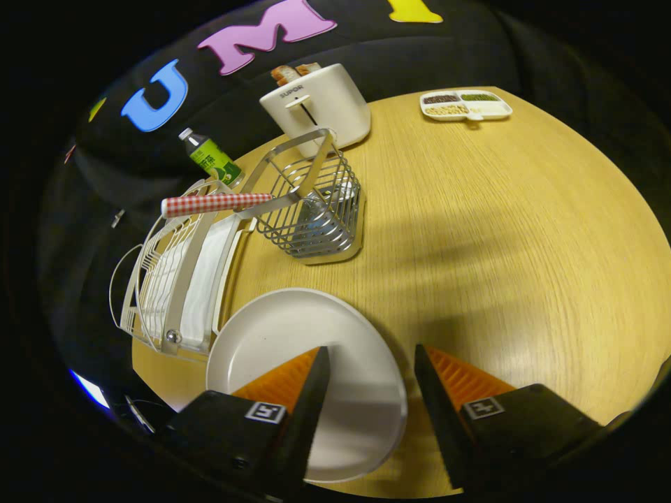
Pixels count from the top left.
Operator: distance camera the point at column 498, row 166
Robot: 7.5 in.
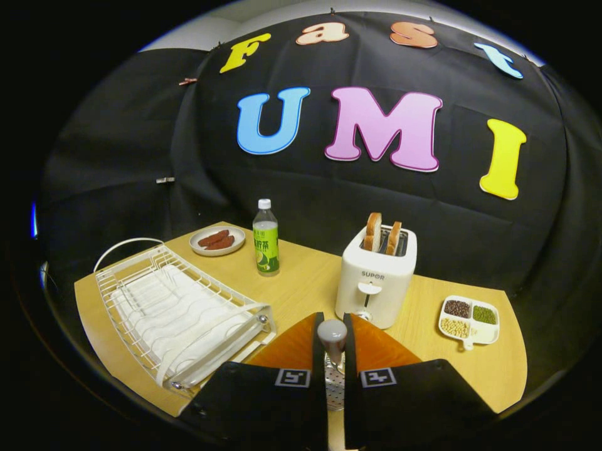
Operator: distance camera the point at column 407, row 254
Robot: 12.0 in.
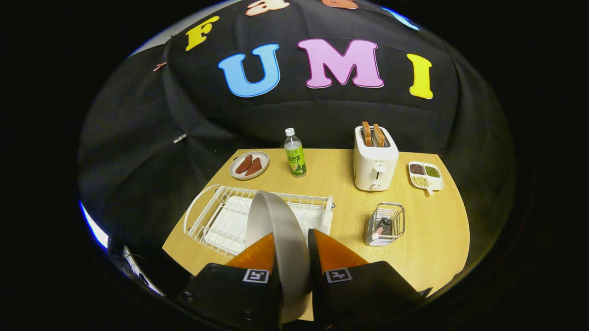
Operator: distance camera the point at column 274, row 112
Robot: 25.8 in.
